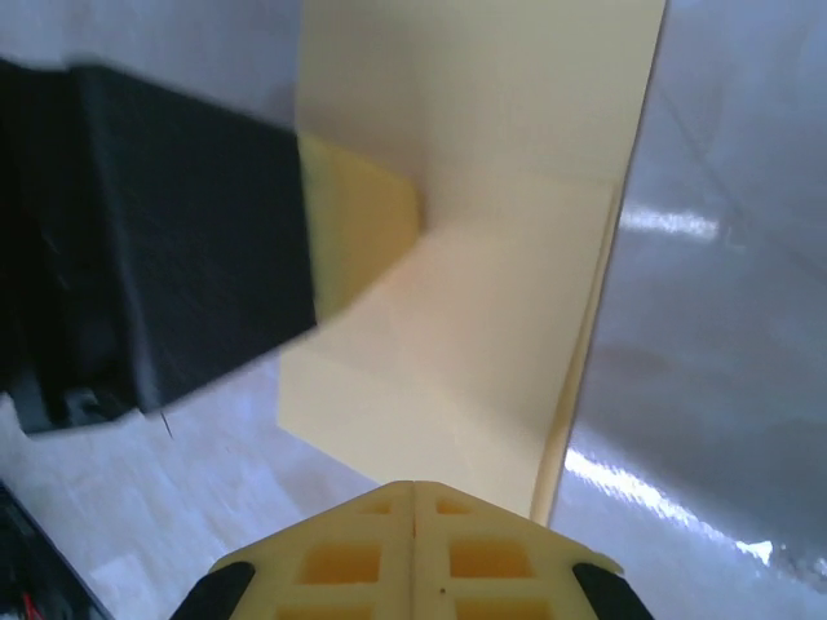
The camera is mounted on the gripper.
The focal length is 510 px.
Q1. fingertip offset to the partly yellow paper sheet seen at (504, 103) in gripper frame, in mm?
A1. right: 19; up: 66; forward: 51

